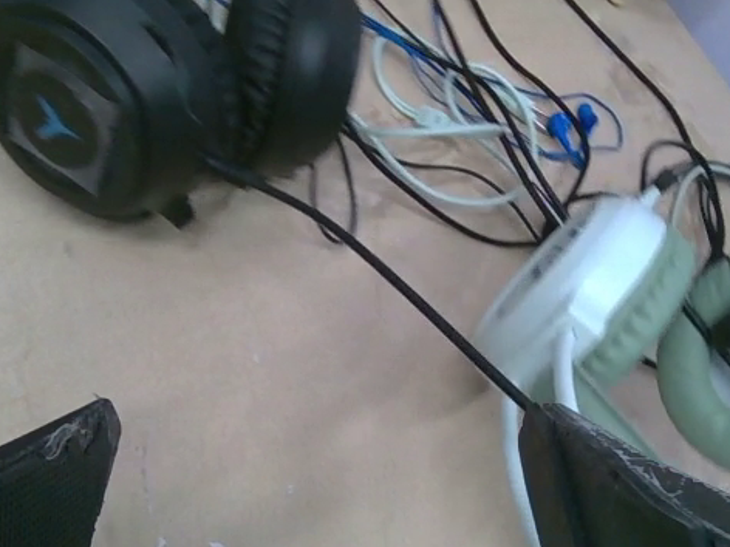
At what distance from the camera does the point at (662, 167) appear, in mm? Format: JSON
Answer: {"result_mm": 522}
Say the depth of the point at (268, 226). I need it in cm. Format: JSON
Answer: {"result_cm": 32.8}
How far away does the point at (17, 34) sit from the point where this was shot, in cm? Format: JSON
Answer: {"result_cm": 22.2}
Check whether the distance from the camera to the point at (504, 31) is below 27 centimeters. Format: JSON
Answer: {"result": false}
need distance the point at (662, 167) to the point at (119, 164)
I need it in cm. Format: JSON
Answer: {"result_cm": 43.1}
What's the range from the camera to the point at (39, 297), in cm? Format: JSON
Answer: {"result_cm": 26.2}
